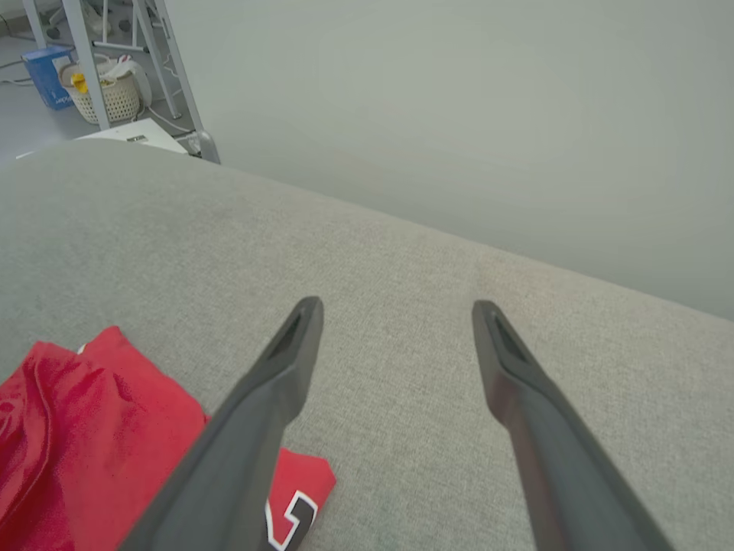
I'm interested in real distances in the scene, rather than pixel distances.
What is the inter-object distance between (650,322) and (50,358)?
444mm

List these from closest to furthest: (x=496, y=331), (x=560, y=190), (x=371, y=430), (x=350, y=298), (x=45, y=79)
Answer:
(x=496, y=331)
(x=371, y=430)
(x=350, y=298)
(x=560, y=190)
(x=45, y=79)

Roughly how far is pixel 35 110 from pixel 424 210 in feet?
5.25

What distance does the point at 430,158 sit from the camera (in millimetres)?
489

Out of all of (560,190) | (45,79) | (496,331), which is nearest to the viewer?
(496,331)

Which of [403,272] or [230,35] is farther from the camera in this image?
[230,35]

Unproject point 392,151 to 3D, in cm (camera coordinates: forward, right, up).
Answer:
(50.5, 3.5, 16.7)

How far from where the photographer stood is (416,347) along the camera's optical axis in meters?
0.29

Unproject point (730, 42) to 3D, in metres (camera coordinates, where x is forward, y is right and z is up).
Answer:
(0.295, 0.313, 0.201)

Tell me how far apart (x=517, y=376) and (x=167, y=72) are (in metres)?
1.60

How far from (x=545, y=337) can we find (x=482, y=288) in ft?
0.22

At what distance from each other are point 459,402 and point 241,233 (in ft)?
0.84

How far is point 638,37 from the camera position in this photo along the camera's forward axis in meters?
0.32

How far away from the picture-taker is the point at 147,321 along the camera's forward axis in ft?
0.99

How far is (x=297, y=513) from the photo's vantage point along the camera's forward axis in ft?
0.65

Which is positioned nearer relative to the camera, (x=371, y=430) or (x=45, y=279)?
(x=371, y=430)

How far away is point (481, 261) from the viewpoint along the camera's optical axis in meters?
0.36

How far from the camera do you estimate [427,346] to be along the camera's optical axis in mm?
287

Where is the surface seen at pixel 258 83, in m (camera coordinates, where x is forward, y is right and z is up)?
(0.530, -0.152, 0.271)

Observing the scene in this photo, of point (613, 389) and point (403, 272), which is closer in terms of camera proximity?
point (613, 389)

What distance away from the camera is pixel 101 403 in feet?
0.73

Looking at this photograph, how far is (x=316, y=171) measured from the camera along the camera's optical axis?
0.58 metres

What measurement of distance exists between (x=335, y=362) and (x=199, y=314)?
119mm
